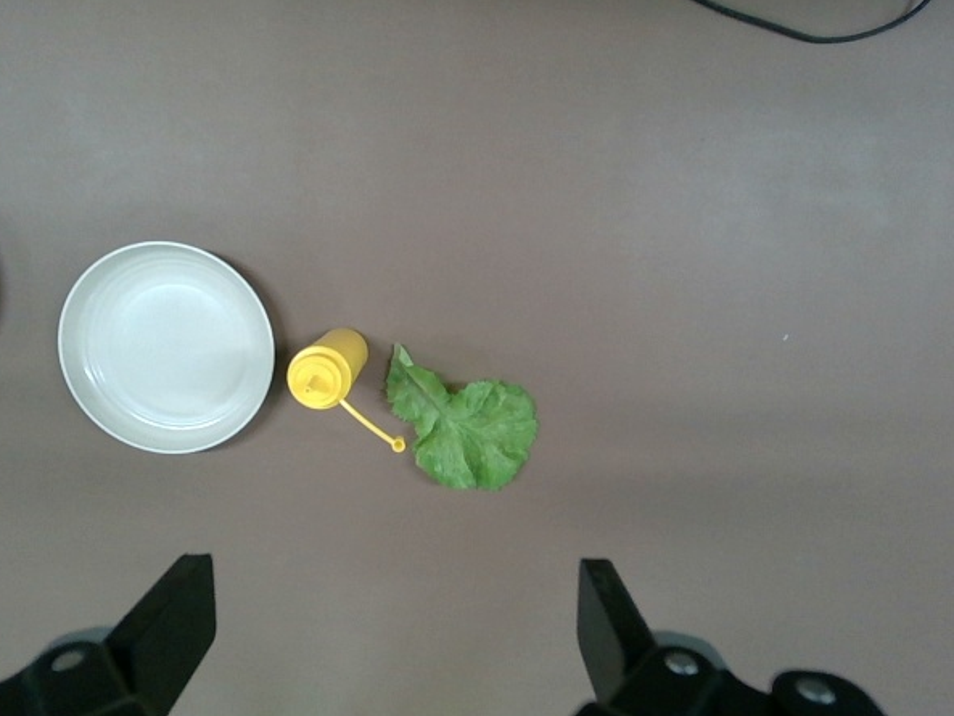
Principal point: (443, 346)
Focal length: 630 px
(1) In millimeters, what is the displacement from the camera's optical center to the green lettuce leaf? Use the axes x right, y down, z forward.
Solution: [32, 81, 594]
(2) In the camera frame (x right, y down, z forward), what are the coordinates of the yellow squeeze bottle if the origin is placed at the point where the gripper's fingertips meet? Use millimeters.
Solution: [-75, -39, 282]
